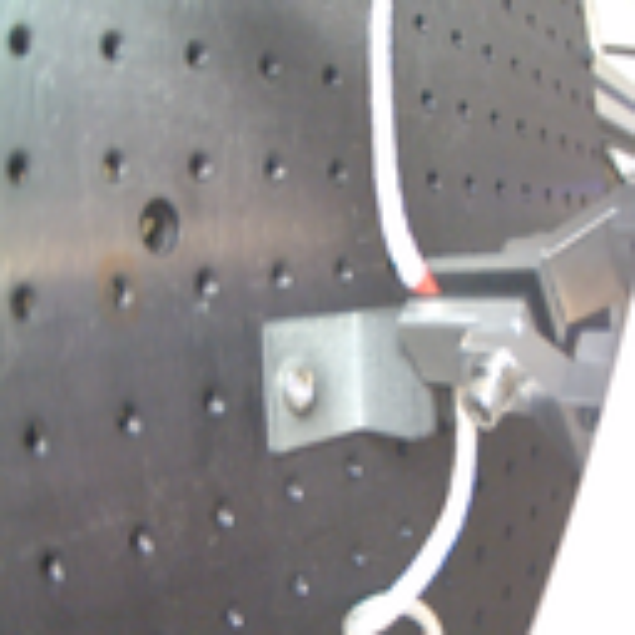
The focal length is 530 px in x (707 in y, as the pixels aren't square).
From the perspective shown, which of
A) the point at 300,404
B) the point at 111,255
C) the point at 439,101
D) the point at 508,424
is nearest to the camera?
the point at 111,255

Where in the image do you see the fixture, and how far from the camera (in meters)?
(349, 374), 0.167 meters

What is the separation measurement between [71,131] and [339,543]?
0.405 ft

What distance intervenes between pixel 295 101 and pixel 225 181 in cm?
3.2

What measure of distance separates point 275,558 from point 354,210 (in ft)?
0.284

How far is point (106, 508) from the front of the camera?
4.84 inches

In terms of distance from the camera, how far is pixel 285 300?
155mm

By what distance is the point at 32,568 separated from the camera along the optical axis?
0.111 m

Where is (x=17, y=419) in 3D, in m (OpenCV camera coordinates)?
(-0.069, 0.017, 0.110)

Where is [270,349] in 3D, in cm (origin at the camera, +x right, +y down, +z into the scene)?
(-1.2, 0.6, 15.0)

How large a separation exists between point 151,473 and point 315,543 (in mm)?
58

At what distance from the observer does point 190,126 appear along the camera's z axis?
0.137 m

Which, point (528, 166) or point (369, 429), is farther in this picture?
point (528, 166)

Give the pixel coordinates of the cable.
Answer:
(394, 176)

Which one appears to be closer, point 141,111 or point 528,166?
point 141,111

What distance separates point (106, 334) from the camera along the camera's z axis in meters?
0.123

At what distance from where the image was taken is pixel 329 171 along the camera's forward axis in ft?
0.568

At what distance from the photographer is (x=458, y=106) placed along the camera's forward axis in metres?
0.213

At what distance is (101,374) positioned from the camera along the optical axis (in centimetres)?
12.3
